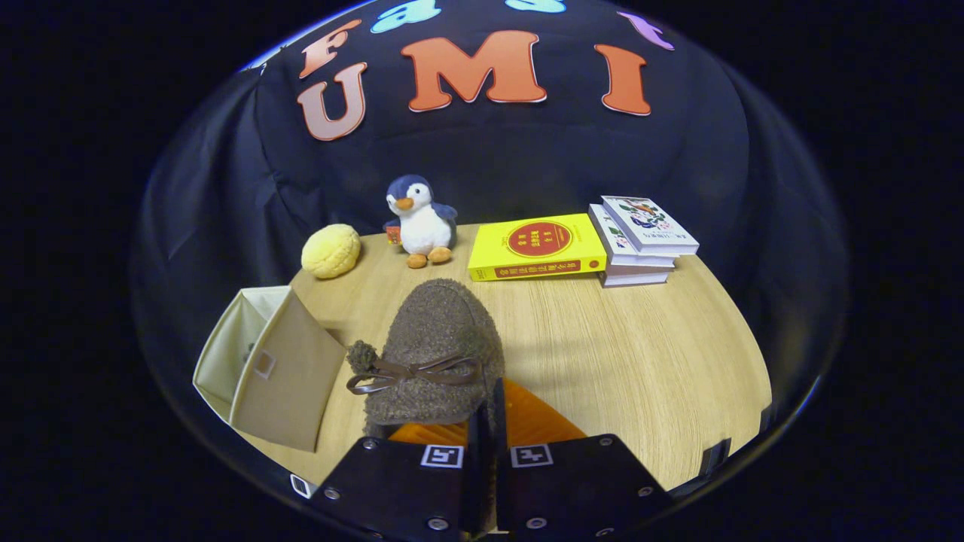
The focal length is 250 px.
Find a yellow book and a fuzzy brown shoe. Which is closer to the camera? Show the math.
Yellow book: pixel (536, 246), depth ≈ 47.2 cm
Fuzzy brown shoe: pixel (440, 346), depth ≈ 13.7 cm
Depths: 13.7 < 47.2
Closer: fuzzy brown shoe
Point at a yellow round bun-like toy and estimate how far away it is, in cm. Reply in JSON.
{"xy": [330, 250], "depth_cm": 50.2}
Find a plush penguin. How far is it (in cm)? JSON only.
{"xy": [419, 222], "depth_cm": 50.9}
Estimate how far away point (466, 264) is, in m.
0.539
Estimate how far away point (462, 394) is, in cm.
11.1
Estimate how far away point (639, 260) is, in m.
0.402
